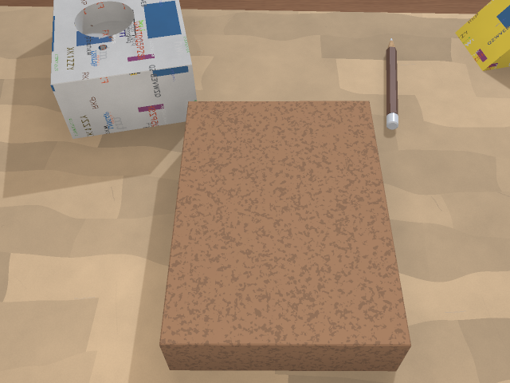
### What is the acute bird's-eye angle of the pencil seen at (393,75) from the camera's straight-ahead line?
9 degrees

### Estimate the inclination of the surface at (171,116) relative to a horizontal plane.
90 degrees

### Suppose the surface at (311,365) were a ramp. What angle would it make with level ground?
90 degrees

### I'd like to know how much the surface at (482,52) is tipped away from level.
49 degrees

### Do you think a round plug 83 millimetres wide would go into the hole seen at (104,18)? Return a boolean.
False

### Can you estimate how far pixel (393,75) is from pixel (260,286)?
274 millimetres

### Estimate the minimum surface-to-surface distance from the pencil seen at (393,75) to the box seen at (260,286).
26 millimetres

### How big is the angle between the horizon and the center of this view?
53 degrees

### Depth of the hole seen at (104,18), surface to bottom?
21 millimetres

